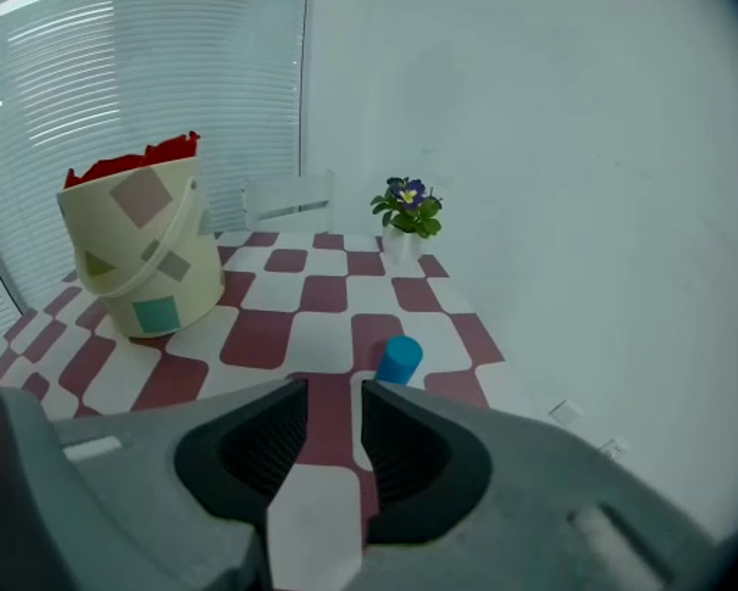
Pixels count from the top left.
Find the distance between the upright blue block at (399, 358) and the spot at pixel (445, 364). 102 mm
What's the as-the-crow-flies distance from the spot at pixel (321, 223) to the spot at pixel (512, 249)? 666 mm
For this photo, is the spot at pixel (512, 249) or the spot at pixel (246, 373) closer to the camera? the spot at pixel (246, 373)
In this picture, how far from the camera is the upright blue block at (399, 358)? 166 mm
